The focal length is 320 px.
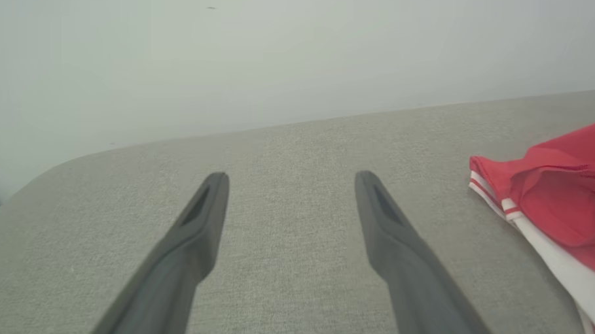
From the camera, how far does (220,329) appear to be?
213mm

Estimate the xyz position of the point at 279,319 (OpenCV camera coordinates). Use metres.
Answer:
(-0.011, 0.101, 0.213)

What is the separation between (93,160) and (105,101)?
0.216 metres

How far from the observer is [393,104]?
64.5 centimetres

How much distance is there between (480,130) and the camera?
0.377 m

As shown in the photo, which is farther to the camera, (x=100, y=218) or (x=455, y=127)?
(x=455, y=127)

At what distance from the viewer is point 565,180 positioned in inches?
8.44

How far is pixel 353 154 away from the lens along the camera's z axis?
1.195ft

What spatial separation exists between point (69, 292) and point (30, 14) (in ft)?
1.789

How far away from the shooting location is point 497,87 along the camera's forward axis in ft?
2.073

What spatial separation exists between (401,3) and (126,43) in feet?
1.621

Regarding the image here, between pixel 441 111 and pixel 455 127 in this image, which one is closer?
pixel 455 127

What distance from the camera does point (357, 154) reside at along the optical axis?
36.3 cm

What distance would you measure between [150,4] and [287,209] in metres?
0.466

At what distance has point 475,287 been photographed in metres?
0.212

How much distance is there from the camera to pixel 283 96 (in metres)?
0.630

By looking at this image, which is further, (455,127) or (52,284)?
(455,127)

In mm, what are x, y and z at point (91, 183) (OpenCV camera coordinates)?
(-258, 20, 404)

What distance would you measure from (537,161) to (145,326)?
0.259 meters

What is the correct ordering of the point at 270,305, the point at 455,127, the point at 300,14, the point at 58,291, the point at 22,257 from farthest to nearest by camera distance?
the point at 300,14 > the point at 455,127 > the point at 22,257 > the point at 58,291 > the point at 270,305

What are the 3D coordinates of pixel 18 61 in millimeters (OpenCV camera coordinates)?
(-522, -197, 584)

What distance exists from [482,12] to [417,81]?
160 millimetres

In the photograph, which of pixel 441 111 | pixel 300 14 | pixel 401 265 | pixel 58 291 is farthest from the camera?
pixel 300 14
